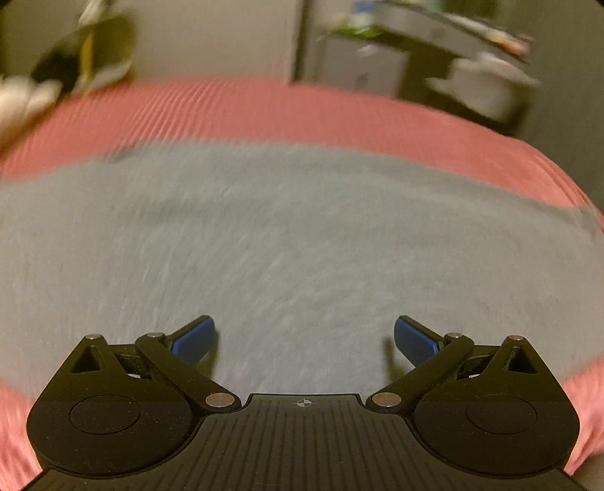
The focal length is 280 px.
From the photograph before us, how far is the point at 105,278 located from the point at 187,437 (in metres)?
0.195

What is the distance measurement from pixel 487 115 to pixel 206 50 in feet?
5.942

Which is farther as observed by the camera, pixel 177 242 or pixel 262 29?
pixel 262 29

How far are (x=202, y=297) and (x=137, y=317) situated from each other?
0.052 metres

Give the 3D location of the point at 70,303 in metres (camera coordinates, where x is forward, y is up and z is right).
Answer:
(0.162, -0.040, -0.190)

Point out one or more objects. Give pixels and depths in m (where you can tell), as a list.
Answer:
- pale plush toy (23, 102)
- pink ribbed bedspread (264, 110): 0.385 m
- white cabinet (362, 72): 1.238 m

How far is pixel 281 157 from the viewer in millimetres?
298

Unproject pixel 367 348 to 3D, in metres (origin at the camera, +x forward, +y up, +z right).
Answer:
(0.178, -0.064, 0.040)

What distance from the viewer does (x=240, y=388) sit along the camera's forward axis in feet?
0.506

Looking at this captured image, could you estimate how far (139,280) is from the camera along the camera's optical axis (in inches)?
7.41

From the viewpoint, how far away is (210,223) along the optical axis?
233 mm

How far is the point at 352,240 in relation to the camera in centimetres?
23.6

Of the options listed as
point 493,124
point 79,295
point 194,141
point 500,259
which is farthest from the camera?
point 493,124

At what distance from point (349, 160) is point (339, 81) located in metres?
1.281

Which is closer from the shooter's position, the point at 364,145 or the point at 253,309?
the point at 253,309

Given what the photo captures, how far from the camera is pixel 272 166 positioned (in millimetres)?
289

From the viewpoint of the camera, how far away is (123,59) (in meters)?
1.310

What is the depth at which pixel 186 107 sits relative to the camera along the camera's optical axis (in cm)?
37.0
